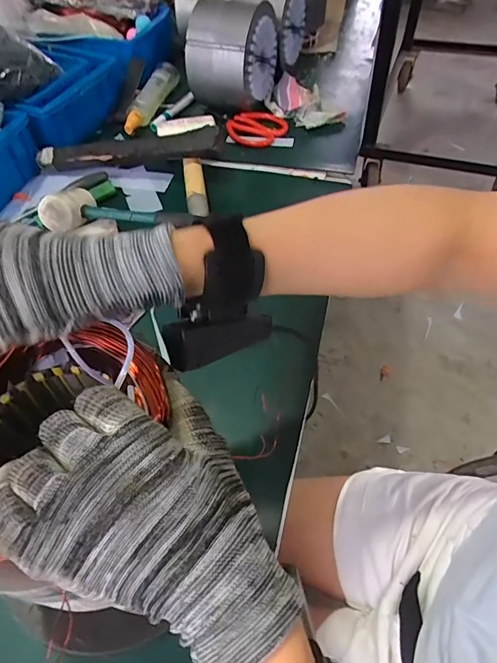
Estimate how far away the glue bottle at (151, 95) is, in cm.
75.4
